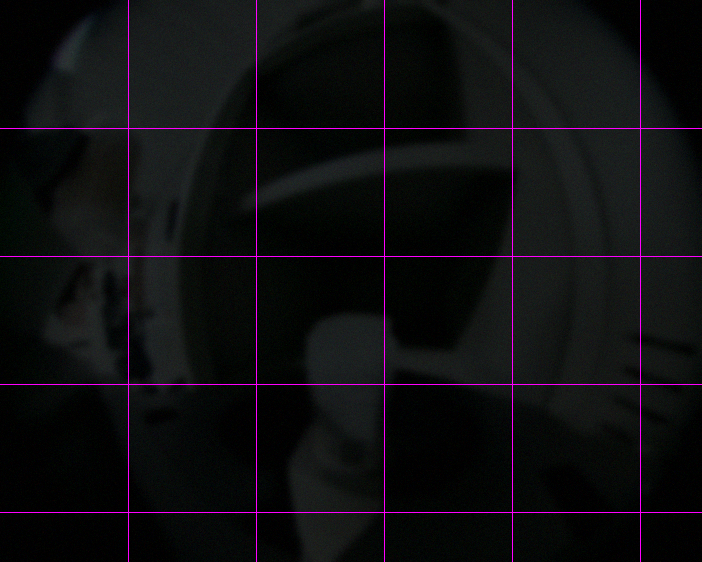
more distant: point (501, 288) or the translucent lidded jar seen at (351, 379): point (501, 288)
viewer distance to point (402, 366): 220 millimeters
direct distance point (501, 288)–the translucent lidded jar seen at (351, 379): 141 millimeters
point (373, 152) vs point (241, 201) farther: point (241, 201)
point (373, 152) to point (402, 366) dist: 252 millimeters
